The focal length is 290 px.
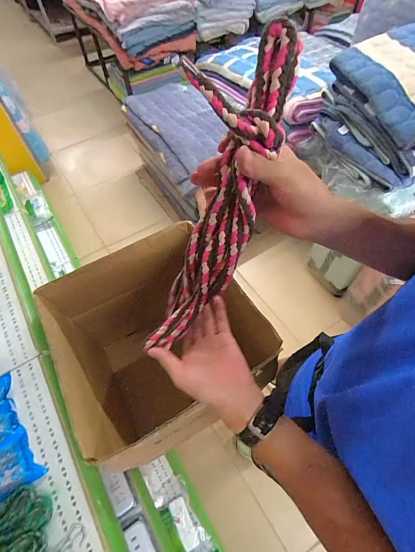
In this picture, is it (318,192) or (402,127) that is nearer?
(318,192)

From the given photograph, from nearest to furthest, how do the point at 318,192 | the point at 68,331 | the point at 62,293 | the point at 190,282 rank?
the point at 318,192
the point at 190,282
the point at 62,293
the point at 68,331

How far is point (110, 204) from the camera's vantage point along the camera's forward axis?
80.57 inches

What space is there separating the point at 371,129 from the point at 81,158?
199.0 cm

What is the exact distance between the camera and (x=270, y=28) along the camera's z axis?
0.238m

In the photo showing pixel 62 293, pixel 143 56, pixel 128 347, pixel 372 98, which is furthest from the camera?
pixel 143 56

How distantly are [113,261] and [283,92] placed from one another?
22.58 inches

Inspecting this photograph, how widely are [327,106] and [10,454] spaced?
5.135 ft

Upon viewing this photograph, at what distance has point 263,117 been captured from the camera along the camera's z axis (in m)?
0.264

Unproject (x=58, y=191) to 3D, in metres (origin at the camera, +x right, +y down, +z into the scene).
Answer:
(-1.048, -0.597, 2.031)

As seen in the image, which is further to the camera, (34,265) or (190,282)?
(34,265)

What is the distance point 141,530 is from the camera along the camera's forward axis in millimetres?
701

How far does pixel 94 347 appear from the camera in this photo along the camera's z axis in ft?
2.964

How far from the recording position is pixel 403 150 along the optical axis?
101.6 cm

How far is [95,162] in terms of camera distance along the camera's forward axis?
2.289 m

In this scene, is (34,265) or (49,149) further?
(49,149)

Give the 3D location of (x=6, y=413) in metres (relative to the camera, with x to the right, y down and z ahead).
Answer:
(-0.371, 0.255, 0.535)

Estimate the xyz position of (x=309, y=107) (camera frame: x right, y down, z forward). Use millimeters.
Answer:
(506, -837, 1436)

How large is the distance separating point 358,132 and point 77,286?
1.169 meters

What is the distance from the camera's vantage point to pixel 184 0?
202.2 centimetres

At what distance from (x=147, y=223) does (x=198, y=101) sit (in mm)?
821

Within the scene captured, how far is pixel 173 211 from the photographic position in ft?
6.522

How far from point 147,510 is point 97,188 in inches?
75.42
